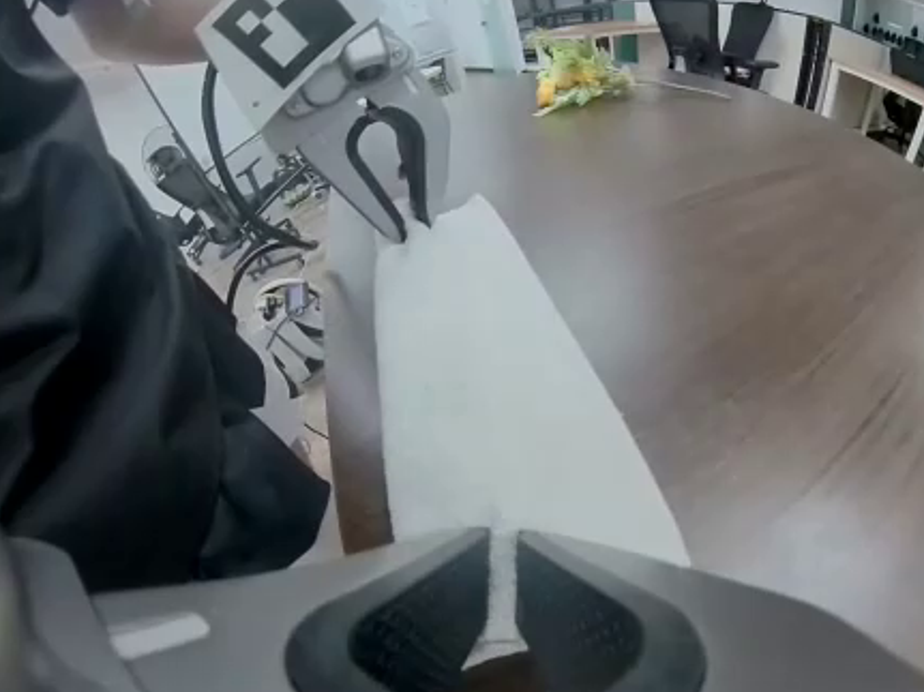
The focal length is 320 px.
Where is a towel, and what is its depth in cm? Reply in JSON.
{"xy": [479, 367], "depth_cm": 15.8}
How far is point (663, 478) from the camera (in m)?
0.120
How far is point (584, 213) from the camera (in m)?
0.233
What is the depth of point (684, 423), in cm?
13.1
